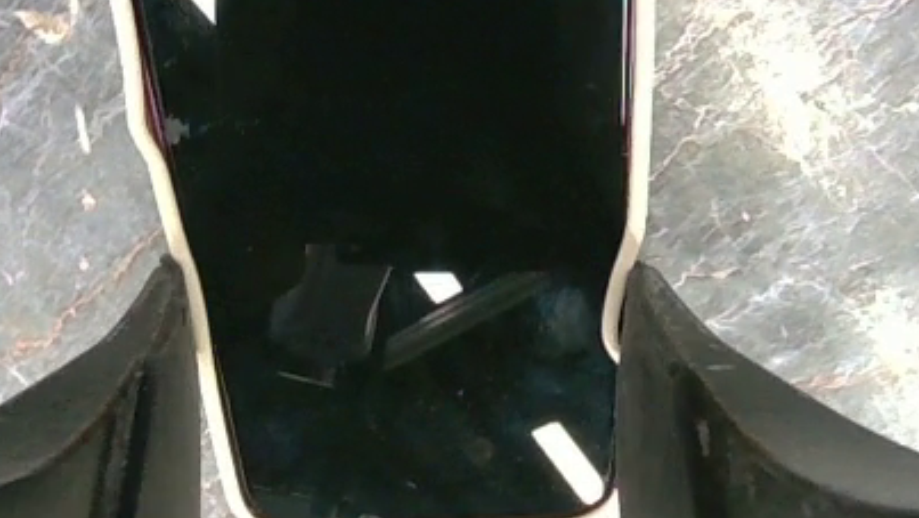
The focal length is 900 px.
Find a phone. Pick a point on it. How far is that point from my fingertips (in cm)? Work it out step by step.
Where the fingertips would meet: at (429, 286), depth: about 14.9 cm
Phone: at (381, 60), depth: about 13.6 cm
Ahead = object depth - fingertip depth = 13.6 - 14.9 = -1.3 cm
Right of the fingertips: about -0.7 cm
Down from the fingertips: about -3.6 cm
Distance = sqrt(ahead^2 + right^2 + down^2) = sqrt((-1.3)^2 + (-0.7)^2 + (-3.6)^2) = 3.9 cm
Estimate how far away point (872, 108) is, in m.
0.143
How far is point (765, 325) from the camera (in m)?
0.161
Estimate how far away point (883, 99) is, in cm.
14.3
